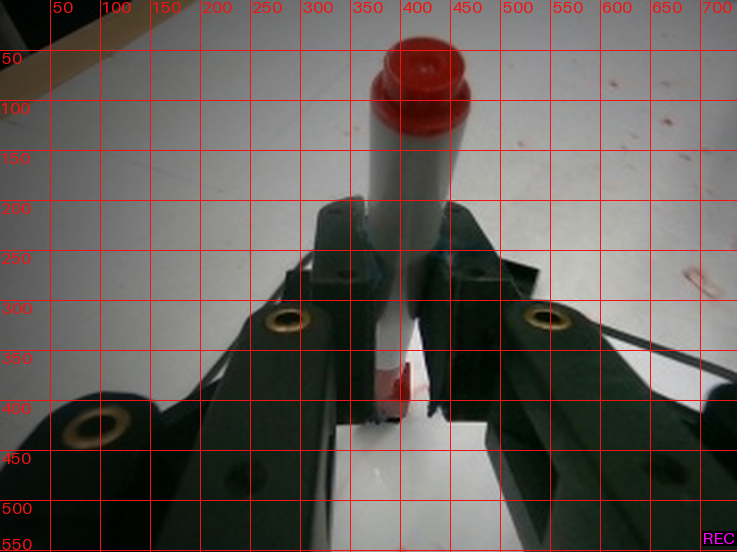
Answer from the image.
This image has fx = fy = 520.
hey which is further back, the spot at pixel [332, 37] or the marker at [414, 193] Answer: The spot at pixel [332, 37]
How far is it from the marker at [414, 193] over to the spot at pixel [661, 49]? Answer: 0.295 m
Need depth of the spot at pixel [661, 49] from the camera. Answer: 0.299 m
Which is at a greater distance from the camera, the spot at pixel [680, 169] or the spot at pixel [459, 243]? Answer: The spot at pixel [680, 169]
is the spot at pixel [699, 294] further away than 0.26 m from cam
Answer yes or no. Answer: No
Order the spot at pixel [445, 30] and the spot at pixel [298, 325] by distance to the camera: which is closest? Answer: The spot at pixel [298, 325]
